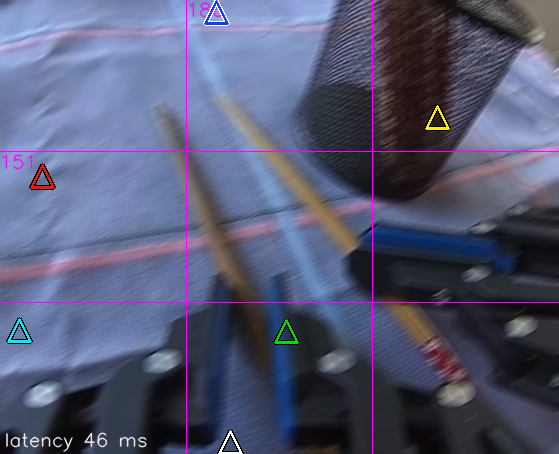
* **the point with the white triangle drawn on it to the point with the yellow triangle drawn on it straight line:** 138 mm
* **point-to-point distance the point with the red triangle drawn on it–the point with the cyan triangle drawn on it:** 64 mm
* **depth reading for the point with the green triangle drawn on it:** 96 mm
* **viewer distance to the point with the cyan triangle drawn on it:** 102 mm
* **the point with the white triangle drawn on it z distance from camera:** 104 mm
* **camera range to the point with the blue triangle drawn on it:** 236 mm
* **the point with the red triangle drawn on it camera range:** 134 mm
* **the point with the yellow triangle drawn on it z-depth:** 142 mm
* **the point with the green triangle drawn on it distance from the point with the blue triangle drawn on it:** 226 mm
